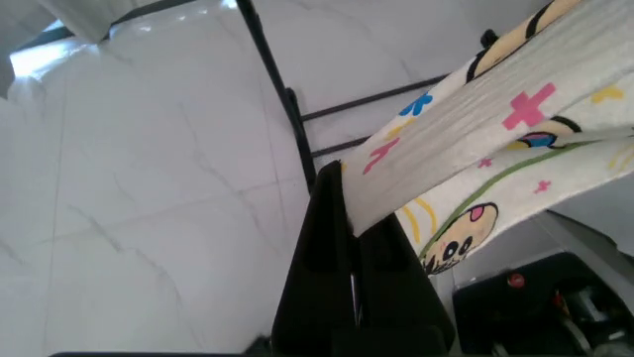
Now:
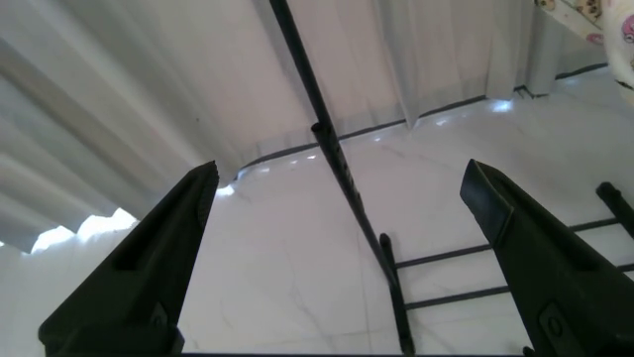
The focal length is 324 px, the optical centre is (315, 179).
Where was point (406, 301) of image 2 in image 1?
[312, 150]
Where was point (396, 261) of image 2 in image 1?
[302, 114]
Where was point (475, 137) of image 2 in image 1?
out of view
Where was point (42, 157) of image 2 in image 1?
out of view
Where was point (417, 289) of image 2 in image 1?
[323, 138]
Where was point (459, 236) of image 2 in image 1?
[361, 86]
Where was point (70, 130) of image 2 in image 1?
out of view
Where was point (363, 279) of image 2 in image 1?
[269, 134]
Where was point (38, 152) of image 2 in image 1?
out of view
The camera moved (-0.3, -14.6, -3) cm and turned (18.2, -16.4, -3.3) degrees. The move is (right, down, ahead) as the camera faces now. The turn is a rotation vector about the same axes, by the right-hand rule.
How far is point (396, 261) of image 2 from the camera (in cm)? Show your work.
Match in image 1: (302, 114)
Lens distortion: small
With the camera's turn undone = (302, 114) rotated by (-18.2, 16.4, 3.3) degrees = (398, 220)
Parallax in y = 220 − 261 = -41 px
Pixels from centre = 220 − 179 = 41 px
Depth = (focal length × move down − pixels from centre × move ahead) ÷ parallax = (324 × (-14.6) − 41 × (-3)) ÷ (-41) = (-4730.4 − (-123)) ÷ (-41) = -4607.4 ÷ (-41) = 112.4 cm
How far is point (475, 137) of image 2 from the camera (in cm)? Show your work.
Match in image 1: out of view, so can't triangulate
Estimated depth ≈ 134.9 cm
